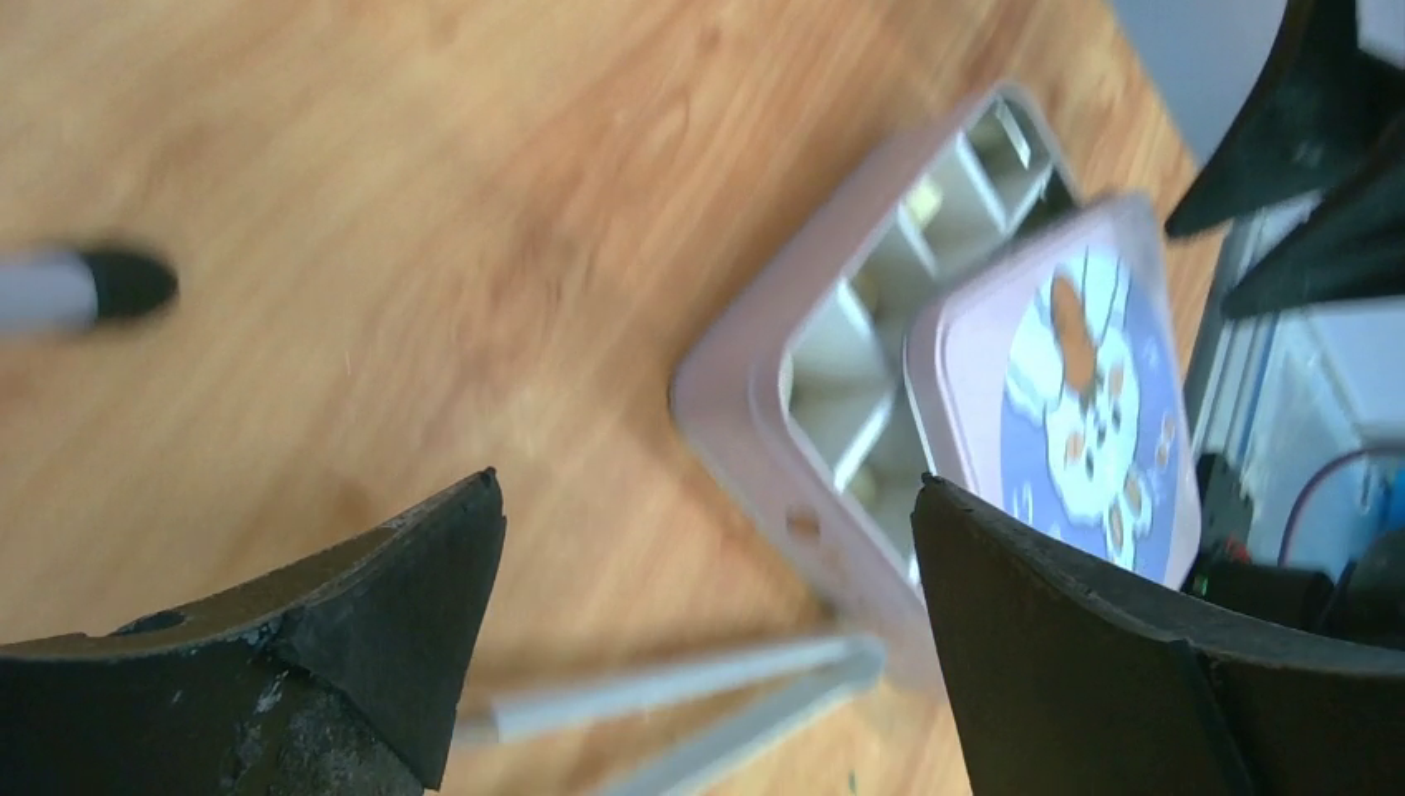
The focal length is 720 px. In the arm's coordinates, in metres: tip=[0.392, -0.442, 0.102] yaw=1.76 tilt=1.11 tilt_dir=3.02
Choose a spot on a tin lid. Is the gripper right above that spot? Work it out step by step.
Tin lid: at (1041, 368)
Spot straight below the gripper: (561, 488)
Gap right in the picture: about 0.147 m
Gap up in the picture: about 0.044 m
Picture right, in the arm's axes = (cos(yaw), sin(yaw)) = (cos(1.76), sin(1.76)) = (-0.188, 0.982)
Picture up, in the arm's axes = (-sin(yaw), cos(yaw)) = (-0.982, -0.188)
Move = gap right * picture right + gap up * picture up = 0.147 * (-0.188, 0.982) + 0.044 * (-0.982, -0.188) = (-0.071, 0.136) m
Target = tip + move = (0.392, -0.442) + (-0.071, 0.136) = (0.321, -0.306) m
Length of the move = sqrt((-0.071)^2 + 0.136^2) = 0.153 m
Lined up (within 0.02 m)? 0.153 >= 0.02, so no
